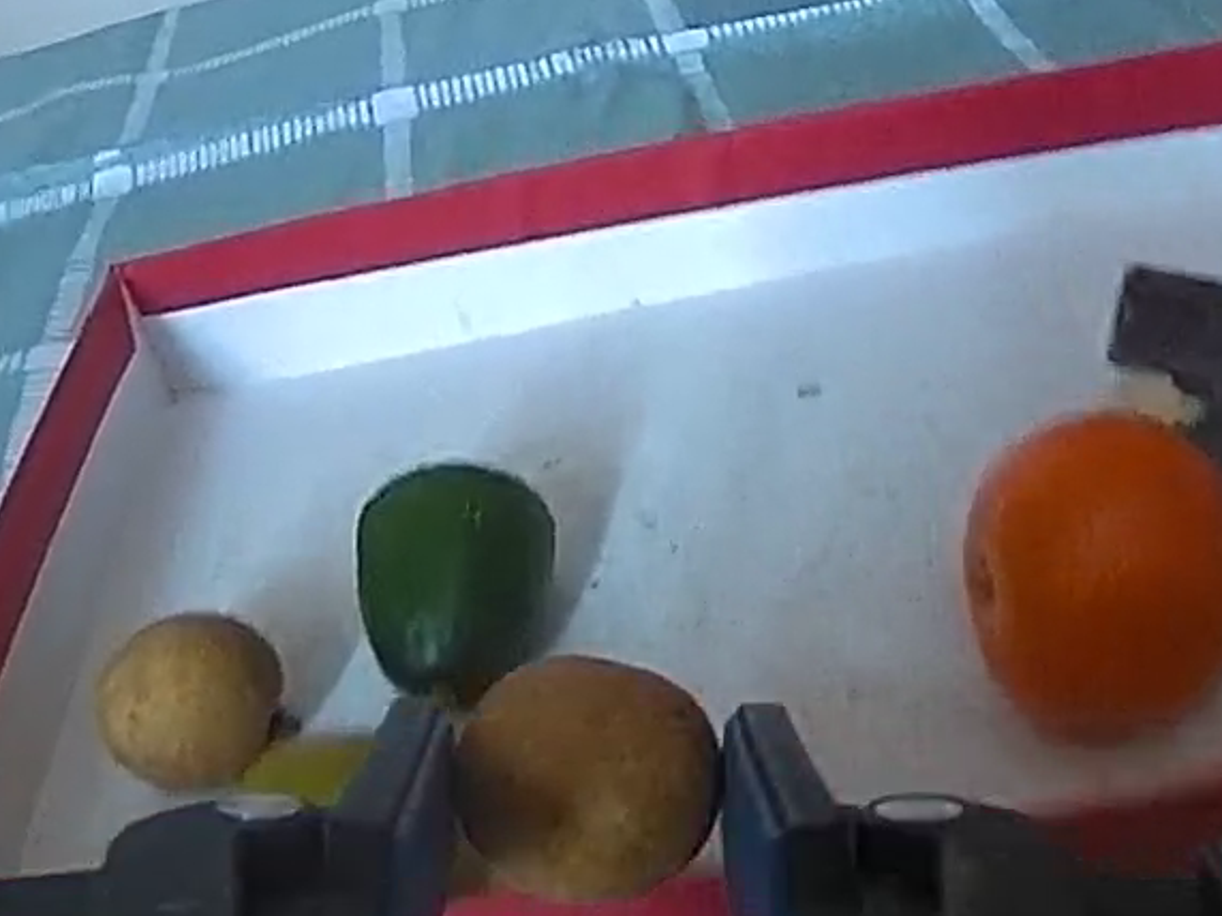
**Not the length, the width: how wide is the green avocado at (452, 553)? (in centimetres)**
3.0 cm

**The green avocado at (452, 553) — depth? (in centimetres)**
24.1 cm

